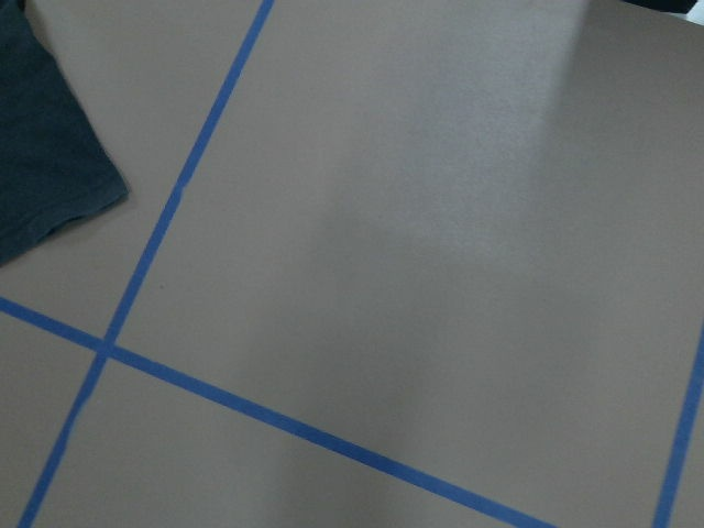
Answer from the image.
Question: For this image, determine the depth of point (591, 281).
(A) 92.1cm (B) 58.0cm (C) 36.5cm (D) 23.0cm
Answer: C

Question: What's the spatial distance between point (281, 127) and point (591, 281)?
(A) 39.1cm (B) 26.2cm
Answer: B

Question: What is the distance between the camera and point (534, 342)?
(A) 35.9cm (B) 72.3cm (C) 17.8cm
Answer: A

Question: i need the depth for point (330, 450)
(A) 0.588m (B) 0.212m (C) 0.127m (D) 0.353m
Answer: D

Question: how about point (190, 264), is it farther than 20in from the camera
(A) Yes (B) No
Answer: B

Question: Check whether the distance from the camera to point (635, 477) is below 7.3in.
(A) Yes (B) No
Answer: B

